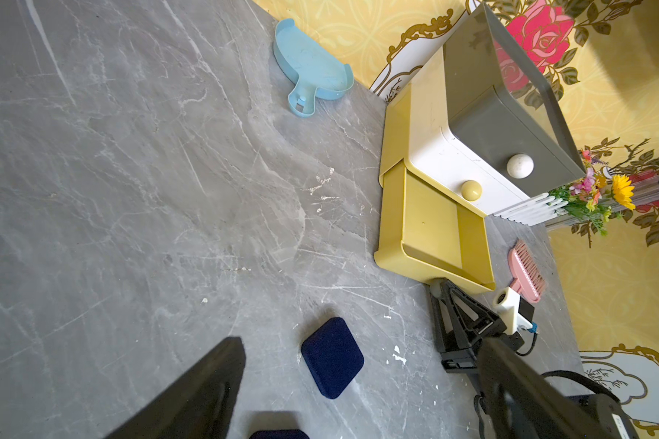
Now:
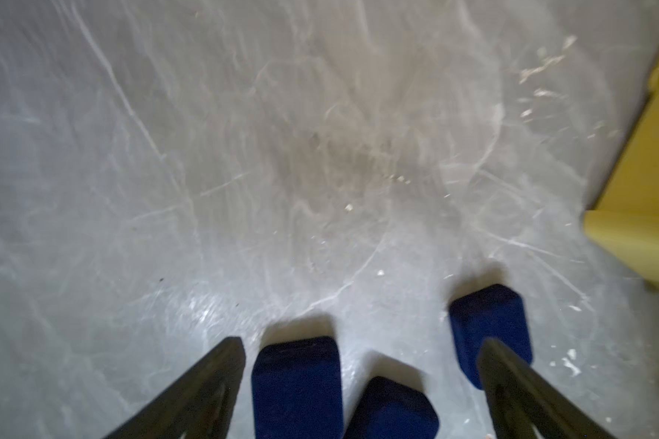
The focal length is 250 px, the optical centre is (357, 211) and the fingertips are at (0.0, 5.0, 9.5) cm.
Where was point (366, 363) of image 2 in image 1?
[242, 427]
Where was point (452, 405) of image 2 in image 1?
[326, 429]
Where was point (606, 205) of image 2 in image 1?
[379, 248]
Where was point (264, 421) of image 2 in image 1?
out of view
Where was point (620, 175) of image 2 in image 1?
[380, 230]
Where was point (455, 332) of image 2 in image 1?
[309, 367]
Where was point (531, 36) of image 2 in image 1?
[309, 171]
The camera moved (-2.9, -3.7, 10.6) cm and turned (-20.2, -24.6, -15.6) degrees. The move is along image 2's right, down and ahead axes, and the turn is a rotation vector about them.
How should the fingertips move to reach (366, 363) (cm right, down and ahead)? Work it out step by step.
Match in image 1: (242, 427)
Lens distortion: small
Without the rotation = (242, 427) rotated by (20.2, 24.6, 15.6) degrees = (336, 277)
Disparity in y = 277 - 363 = -86 px
Pixels from centre = 277 - 211 = 66 px
Depth = (focal length * move down - pixels from centre * move ahead) / disparity = (250 * (-3.7) - 66 * 10.6) / (-86) = (-925 - 699.6) / (-86) = -1624.6 / (-86) = 18.9 cm
Right of the camera ≈ 0.7 cm
Down from the camera ≈ 10.9 cm
Offset = (right, down, depth) - fingertips = (0.7, 10.9, 18.9) - (0.0, 5.0, 9.5) = (0.7, 5.9, 9.4) cm
Would closing now pinch that exact spot? no
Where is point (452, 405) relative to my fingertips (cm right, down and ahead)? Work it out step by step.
Match in image 1: (326, 429)
Lens distortion: small
Without the rotation = (326, 429) rotated by (20.2, 24.6, 15.6) degrees = (394, 307)
Disparity in y = 307 - 405 = -98 px
Pixels from centre = 307 - 211 = 96 px
Depth = (focal length * move down - pixels from centre * move ahead) / disparity = (250 * (-3.7) - 96 * 10.6) / (-98) = (-925 - 1017.6) / (-98) = -1942.6 / (-98) = 19.8 cm
Right of the camera ≈ 7.6 cm
Down from the camera ≈ 14.4 cm
Offset = (right, down, depth) - fingertips = (7.6, 14.4, 19.8) - (0.0, 5.0, 9.5) = (7.6, 9.4, 10.3) cm
Would closing now pinch that exact spot? no
